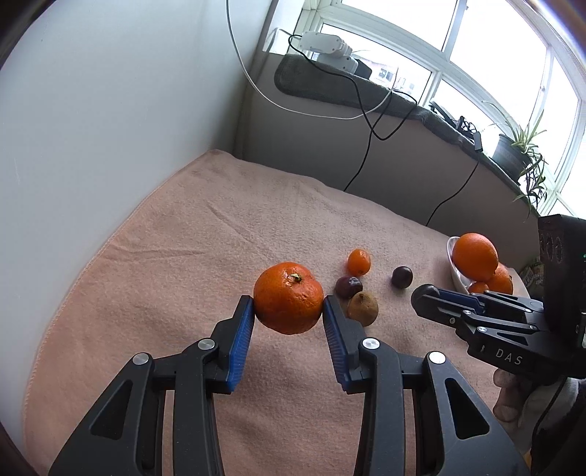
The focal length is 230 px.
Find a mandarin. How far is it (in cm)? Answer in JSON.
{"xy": [288, 297], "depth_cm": 10.8}
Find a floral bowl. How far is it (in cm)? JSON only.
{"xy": [454, 271], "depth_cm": 22.7}
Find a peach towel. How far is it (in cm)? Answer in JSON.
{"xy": [176, 256], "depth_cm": 17.5}
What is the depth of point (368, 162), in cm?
43.3
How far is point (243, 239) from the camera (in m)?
0.213
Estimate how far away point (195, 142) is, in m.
0.274
